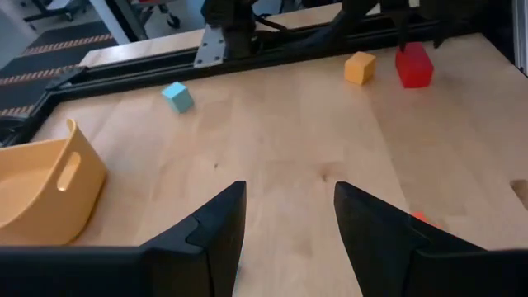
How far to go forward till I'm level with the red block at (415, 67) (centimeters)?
25.0 centimeters.
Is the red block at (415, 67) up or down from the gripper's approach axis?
Up.
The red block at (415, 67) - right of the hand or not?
Yes.
